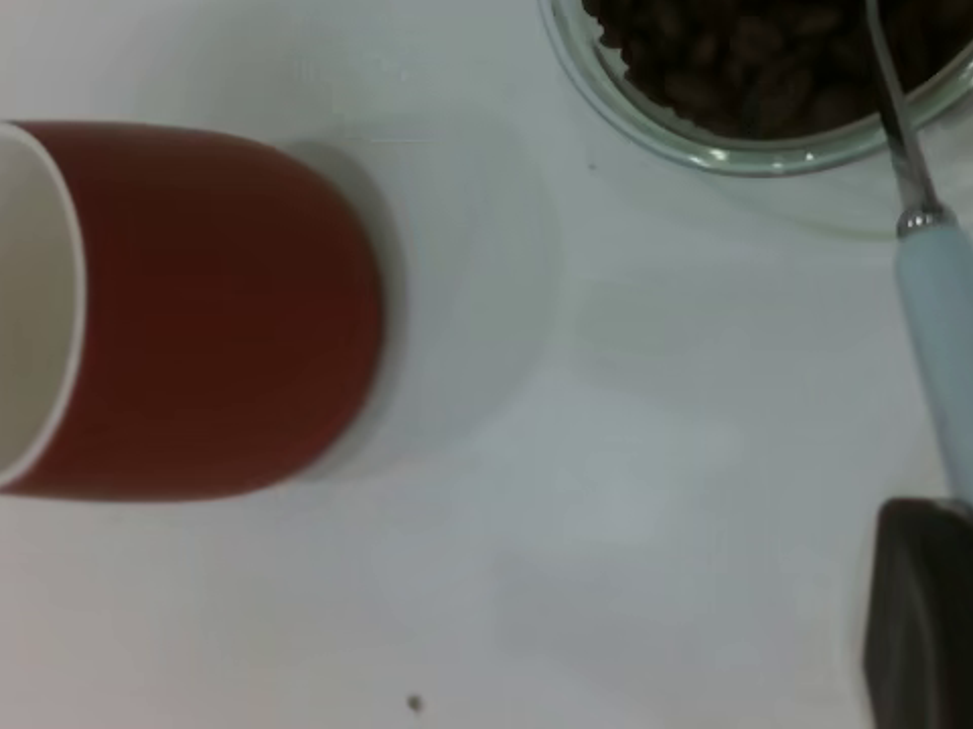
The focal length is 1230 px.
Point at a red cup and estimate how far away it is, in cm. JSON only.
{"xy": [140, 304], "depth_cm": 25.4}
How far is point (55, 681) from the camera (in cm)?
39.1
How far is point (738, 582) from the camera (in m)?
0.253
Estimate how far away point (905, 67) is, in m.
0.171
